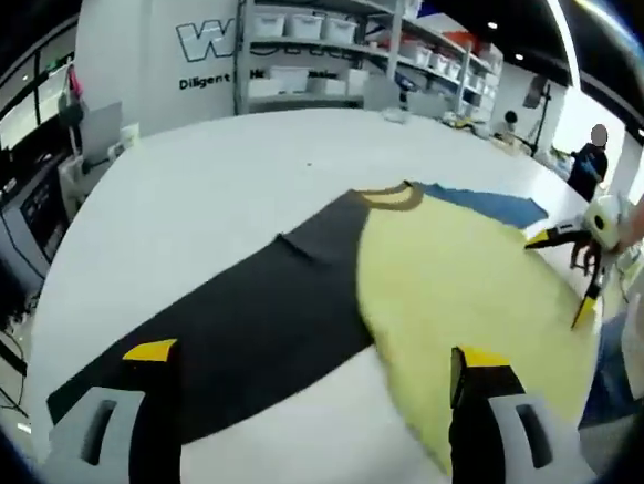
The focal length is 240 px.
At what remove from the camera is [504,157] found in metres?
0.81

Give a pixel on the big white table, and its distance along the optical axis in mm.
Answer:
(215, 179), 358 mm

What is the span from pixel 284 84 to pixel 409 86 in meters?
2.11

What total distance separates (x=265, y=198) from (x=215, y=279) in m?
0.15

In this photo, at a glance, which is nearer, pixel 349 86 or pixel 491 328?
pixel 491 328

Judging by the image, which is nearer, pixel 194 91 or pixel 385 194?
pixel 385 194

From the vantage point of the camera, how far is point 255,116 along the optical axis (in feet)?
2.53

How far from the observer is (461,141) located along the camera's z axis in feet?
2.77

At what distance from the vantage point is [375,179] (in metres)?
0.39

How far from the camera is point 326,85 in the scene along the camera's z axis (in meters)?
1.95

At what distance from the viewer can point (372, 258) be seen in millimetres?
239

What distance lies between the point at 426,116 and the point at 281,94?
1.22 meters

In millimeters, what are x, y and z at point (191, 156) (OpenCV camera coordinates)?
(-292, -193, 447)

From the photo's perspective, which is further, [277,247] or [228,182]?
[228,182]

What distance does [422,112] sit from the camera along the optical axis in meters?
1.27

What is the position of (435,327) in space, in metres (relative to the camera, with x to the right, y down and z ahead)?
(0.101, 0.075, 0.182)

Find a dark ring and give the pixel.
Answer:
(392, 197)

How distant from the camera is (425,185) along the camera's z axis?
15.34 inches

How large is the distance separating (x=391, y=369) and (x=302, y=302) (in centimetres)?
9.2
